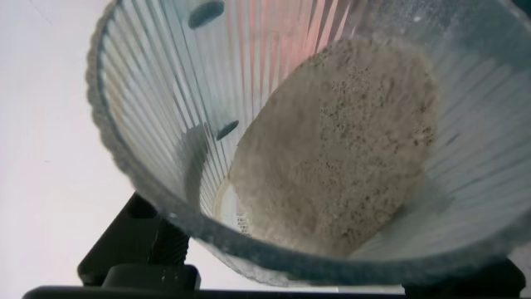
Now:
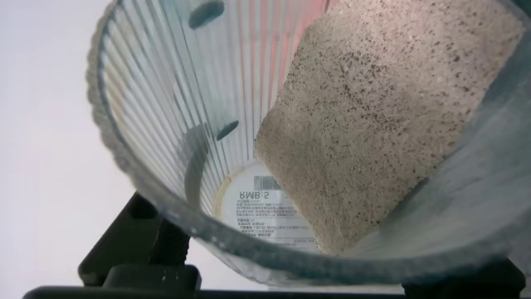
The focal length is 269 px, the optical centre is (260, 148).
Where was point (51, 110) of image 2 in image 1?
[62, 170]
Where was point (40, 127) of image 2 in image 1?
[57, 190]
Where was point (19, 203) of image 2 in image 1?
[60, 267]
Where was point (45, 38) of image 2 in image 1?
[36, 104]
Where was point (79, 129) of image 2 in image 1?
[91, 182]
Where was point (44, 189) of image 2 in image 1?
[77, 248]
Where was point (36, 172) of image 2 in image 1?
[65, 233]
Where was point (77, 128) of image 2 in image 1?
[89, 181]
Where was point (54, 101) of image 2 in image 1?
[61, 161]
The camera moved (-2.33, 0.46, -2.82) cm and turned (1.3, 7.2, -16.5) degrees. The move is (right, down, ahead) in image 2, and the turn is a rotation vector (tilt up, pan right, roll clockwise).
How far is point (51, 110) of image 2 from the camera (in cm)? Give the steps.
Match in image 1: (62, 170)
Lens distortion: small
Without the rotation = (62, 170) rotated by (-1.3, -7.2, 16.5) degrees = (6, 110)
Parallax in x = 6 − 51 = -45 px
Pixels from centre = 6 − 260 = -254 px
Depth = (focal length × move right − pixels from centre × move ahead) / parallax = (269 × (-2.33) − (-254) × (-2.82)) / (-45) = (-626.77 − 716.28) / (-45) = -1343.05 / (-45) = 29.8 cm
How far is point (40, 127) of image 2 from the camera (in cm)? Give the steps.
Match in image 1: (57, 190)
Lens distortion: small
Without the rotation = (57, 190) rotated by (-1.3, -7.2, 16.5) degrees = (-7, 130)
Parallax in x = -7 − 40 = -47 px
Pixels from centre = -7 − 260 = -267 px
Depth = (focal length × move right − pixels from centre × move ahead) / parallax = (269 × (-2.33) − (-267) × (-2.82)) / (-47) = (-626.77 − 752.94) / (-47) = -1379.71 / (-47) = 29.4 cm
